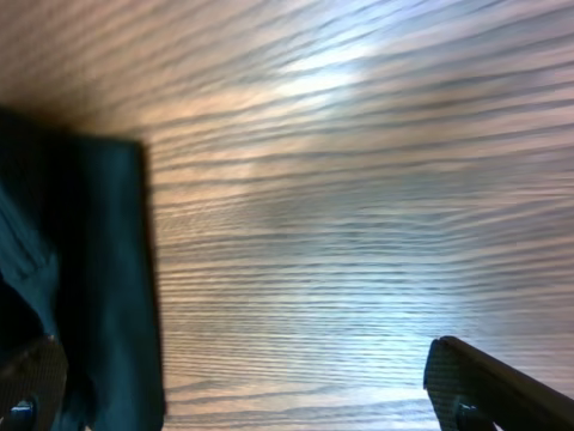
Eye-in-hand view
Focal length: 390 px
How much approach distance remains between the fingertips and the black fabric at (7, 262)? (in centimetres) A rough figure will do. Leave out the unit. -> 7
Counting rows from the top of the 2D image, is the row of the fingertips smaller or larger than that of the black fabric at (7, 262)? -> larger
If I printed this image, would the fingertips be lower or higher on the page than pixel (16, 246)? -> lower
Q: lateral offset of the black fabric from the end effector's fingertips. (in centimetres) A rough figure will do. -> left: 10
